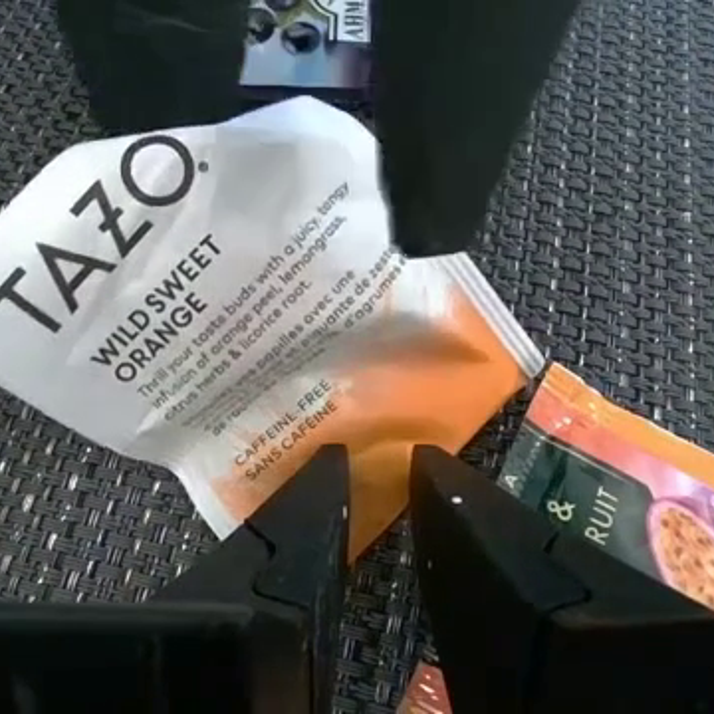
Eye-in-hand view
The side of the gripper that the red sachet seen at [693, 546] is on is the right.
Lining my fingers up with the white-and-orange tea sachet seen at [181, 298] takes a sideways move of 0.029 m left.
